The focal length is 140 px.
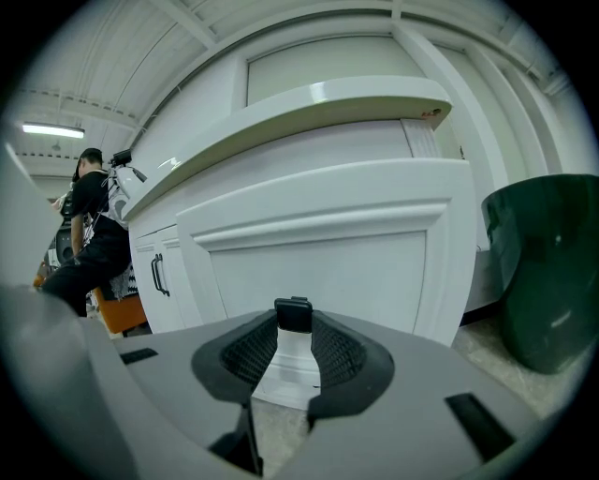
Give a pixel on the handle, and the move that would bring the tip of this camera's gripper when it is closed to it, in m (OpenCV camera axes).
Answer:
(292, 314), offset (0.003, 0.005, -0.001)

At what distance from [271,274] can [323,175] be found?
8.8 centimetres

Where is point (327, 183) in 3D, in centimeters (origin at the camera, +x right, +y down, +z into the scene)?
(2.1, -4.1, 9.4)

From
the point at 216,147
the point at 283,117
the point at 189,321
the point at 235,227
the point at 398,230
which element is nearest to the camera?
the point at 398,230

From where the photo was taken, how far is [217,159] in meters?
0.211

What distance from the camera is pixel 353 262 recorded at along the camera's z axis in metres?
0.103

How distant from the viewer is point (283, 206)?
102 mm

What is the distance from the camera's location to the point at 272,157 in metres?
0.189

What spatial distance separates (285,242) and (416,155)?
203 mm

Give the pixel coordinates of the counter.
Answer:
[309,98]

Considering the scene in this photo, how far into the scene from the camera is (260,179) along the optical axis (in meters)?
0.197

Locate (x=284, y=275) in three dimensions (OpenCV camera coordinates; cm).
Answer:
(-1.1, 2.8, 11.5)

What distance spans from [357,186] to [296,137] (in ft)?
0.483

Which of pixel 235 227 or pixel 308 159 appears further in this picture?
pixel 308 159

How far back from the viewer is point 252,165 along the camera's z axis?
0.652ft

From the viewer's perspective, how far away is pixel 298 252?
110 mm

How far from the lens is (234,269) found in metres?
0.124

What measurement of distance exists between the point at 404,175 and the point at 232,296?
178 millimetres

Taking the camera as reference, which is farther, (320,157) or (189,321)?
(189,321)
